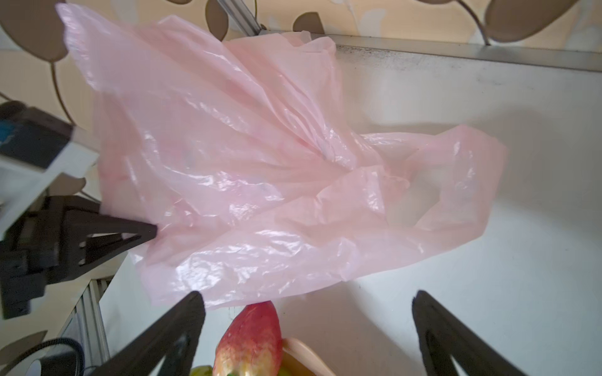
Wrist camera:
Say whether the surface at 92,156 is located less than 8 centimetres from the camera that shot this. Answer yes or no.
no
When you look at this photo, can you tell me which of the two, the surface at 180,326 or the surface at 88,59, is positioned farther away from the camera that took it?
The surface at 88,59.
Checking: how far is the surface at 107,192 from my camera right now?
I'd estimate 20.6 centimetres.
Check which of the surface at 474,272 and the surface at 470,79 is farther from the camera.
The more distant is the surface at 470,79.
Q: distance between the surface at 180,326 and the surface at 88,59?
My estimate is 21.6 centimetres.
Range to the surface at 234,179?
The depth is 20.6 centimetres.
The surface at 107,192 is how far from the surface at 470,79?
It comes to 41.4 centimetres.
